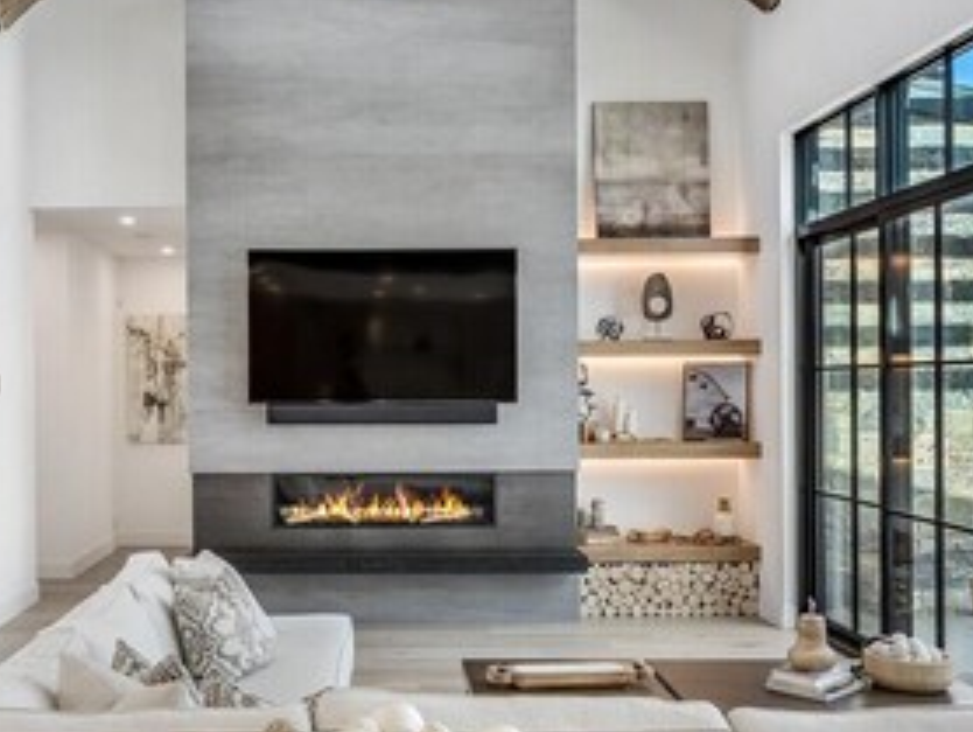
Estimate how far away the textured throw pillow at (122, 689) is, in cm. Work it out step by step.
Endpoints: (57, 682), (194, 691)
True span ~ 29.4 cm
Span in the image = sqrt((194 - 57)**2 + (691 - 682)**2) = 137 px
Focal length ~ 1130 px
Distance from the camera = focal length * true span / span in the image = 1130 * 29.4 / 137 = 242.5 cm
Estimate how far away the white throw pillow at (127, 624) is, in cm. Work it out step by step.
Endpoints: (62, 627), (174, 627)
True span ~ 34.4 cm
Span in the image = 174 - 62 = 112 px
Distance from the camera = focal length * true span / span in the image = 1130 * 34.4 / 112 = 347.1 cm
